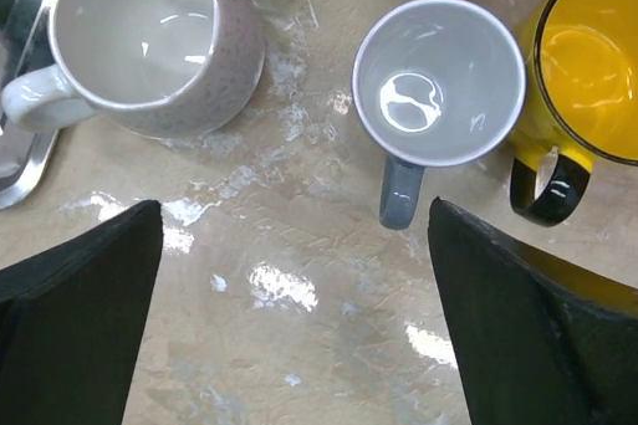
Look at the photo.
**Tap the handle at [402, 185] on its right side, camera view. Does the handle at [402, 185] end up farther or closer, relative to the mug at [158, 39]?**
closer

**Switching this landscape shot to portrait by rotating it 90 degrees to the left, is the handle at [402, 185] above or below the mug at [158, 39]?**
above

